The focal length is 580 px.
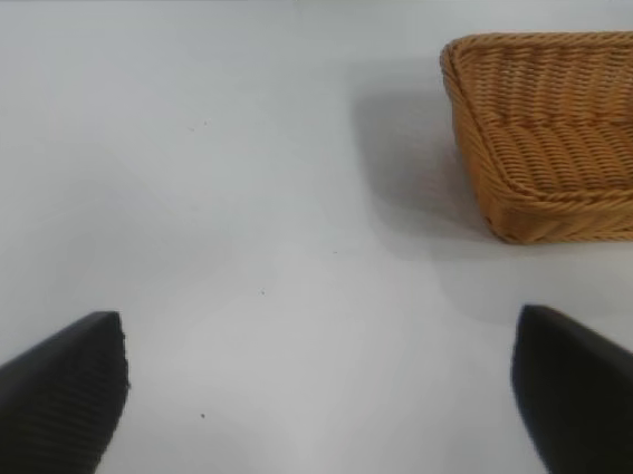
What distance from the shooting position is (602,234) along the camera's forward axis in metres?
0.443

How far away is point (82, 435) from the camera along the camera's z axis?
10.5 cm

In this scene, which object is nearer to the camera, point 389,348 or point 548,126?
point 389,348

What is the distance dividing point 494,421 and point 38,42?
55.3 cm

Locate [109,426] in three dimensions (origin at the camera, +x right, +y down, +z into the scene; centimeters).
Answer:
(-4.1, 3.8, 11.8)

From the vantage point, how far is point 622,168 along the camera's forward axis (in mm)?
498

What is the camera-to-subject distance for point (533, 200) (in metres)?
0.374

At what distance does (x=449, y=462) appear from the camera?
1.176 feet

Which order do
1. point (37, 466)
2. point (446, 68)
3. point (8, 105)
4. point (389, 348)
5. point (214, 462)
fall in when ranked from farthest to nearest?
point (8, 105)
point (446, 68)
point (389, 348)
point (214, 462)
point (37, 466)

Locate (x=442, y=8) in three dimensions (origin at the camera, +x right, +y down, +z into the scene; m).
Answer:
(0.146, -0.266, 0.666)

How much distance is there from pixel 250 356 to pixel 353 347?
0.233 ft

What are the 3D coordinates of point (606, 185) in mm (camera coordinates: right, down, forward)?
(245, -43, 485)

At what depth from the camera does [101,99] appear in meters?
0.546

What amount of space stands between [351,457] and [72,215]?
0.284m

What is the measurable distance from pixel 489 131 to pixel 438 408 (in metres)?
0.263

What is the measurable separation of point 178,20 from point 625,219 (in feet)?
1.586

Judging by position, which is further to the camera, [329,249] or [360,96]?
[360,96]

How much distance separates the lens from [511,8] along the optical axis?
671mm

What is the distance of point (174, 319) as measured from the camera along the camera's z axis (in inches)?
16.18

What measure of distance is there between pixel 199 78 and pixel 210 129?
0.244 ft

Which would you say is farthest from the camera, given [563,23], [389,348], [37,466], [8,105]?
[563,23]

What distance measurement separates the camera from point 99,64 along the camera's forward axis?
577 mm

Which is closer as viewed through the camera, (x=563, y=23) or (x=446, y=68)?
(x=446, y=68)
